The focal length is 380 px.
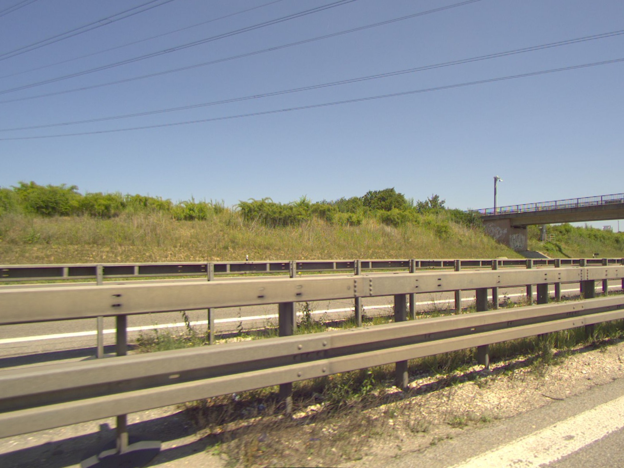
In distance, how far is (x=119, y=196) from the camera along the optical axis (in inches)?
1194

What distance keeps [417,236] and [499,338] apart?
133 ft

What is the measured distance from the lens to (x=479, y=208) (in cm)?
5623

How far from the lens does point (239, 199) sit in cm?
3604

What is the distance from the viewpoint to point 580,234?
72.2m

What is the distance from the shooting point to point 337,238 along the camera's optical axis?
3608 centimetres

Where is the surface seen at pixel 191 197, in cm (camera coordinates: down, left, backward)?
(-344, 1171, -3712)

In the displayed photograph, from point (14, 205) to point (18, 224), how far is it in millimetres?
2201

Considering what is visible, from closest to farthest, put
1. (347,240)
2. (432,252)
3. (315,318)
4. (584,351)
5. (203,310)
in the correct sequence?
(203,310)
(584,351)
(315,318)
(347,240)
(432,252)

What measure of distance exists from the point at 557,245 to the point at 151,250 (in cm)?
5851

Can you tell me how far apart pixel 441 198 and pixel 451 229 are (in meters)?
25.1

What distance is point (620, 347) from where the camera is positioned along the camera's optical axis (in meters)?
5.75

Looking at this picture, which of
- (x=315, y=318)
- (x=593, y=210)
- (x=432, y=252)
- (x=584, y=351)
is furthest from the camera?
(x=593, y=210)

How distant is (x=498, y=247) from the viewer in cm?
4924

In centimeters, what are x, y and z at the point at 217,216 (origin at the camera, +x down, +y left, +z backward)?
(-151, 837, -3386)

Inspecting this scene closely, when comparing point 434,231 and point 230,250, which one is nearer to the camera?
point 230,250

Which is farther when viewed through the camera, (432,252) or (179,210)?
(432,252)

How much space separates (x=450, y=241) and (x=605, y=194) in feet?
55.9

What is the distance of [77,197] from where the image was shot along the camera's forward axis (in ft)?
90.1

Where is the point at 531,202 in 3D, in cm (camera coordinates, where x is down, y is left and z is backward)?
(-388, -2822, -4986)

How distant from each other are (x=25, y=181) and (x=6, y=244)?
7351mm

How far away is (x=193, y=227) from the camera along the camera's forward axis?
30951 mm

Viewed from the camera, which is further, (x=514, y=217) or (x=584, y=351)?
(x=514, y=217)
